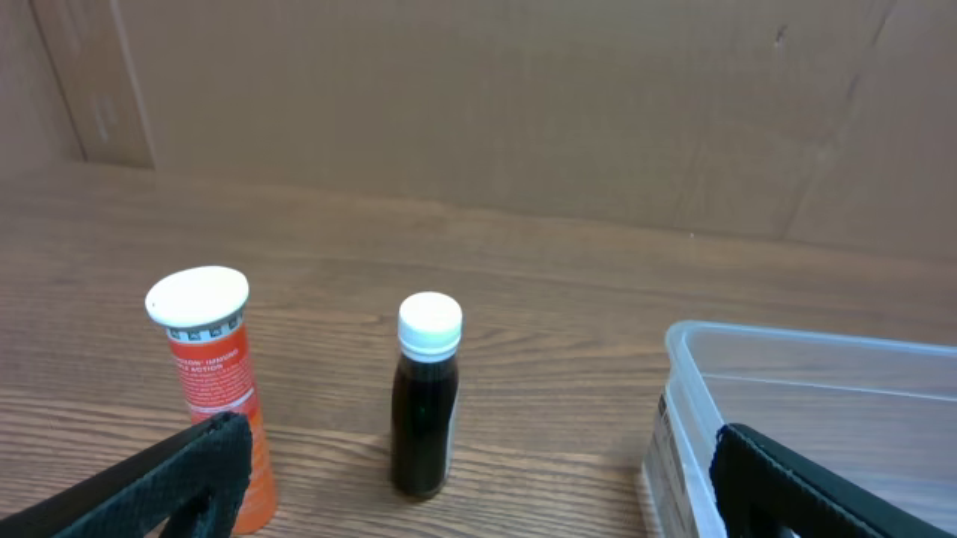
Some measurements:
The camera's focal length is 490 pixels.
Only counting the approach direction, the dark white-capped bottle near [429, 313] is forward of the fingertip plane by 121 mm.
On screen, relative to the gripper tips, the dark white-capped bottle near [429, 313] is higher.
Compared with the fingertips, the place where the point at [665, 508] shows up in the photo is lower.
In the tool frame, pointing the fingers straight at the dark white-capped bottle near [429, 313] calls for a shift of 23 mm to the left and 43 mm down.
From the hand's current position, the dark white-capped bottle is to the left.
